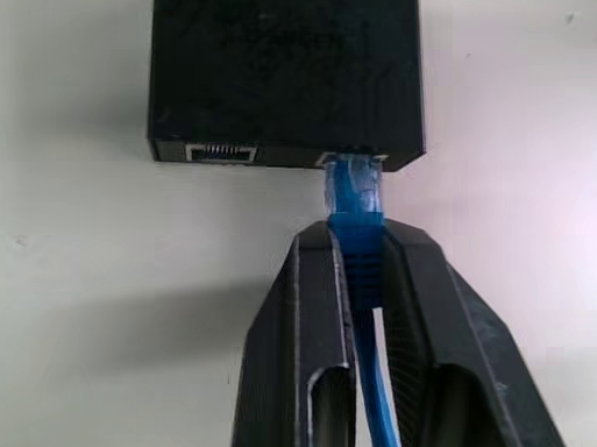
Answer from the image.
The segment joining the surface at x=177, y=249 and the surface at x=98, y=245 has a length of 17 millimeters.
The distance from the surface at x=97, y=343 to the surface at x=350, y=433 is 59 millimeters.
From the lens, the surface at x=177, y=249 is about 103 millimeters away.
